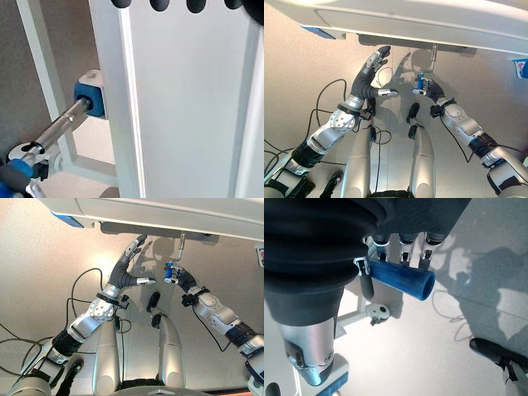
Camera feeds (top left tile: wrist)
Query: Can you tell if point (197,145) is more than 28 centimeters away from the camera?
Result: No.
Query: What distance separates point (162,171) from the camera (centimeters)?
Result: Around 24.5 centimeters.
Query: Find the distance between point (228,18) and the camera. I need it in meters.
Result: Around 0.154 meters.
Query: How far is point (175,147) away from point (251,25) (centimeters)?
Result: Around 12.2 centimeters.
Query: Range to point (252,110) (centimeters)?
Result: Around 17.1 centimeters.
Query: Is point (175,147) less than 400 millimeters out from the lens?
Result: Yes.
